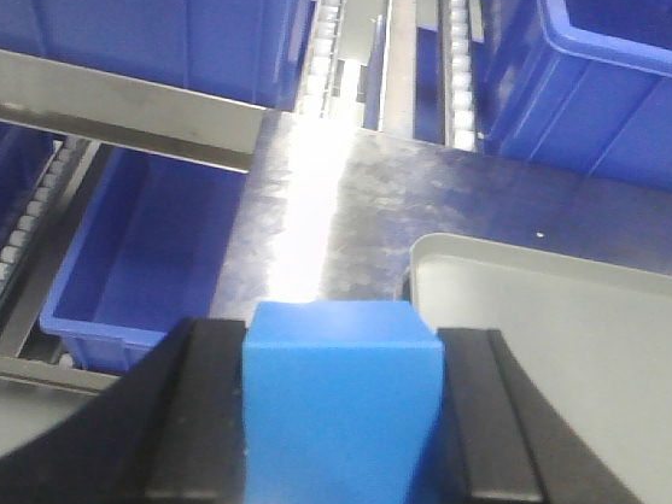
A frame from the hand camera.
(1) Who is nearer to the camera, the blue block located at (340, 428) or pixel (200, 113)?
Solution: The blue block located at (340, 428), it seems.
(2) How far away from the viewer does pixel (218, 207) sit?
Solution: I'd estimate 1.253 metres.
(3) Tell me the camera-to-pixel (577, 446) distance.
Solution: 0.086 metres, roughly.
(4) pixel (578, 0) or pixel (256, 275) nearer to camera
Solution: Pixel (256, 275) is closer to the camera.
